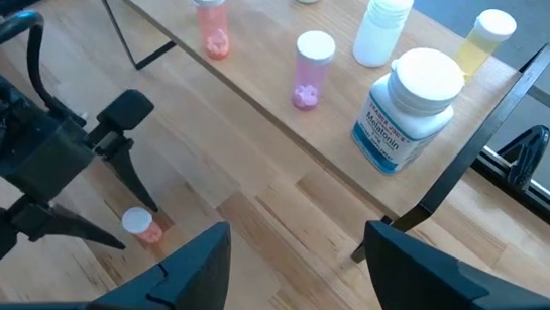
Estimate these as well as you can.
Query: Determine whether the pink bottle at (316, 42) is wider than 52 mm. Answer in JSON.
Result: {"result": false}
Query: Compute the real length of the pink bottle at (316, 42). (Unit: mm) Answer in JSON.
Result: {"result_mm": 63}
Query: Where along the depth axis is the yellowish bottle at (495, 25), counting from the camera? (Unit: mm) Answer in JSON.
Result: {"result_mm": 235}
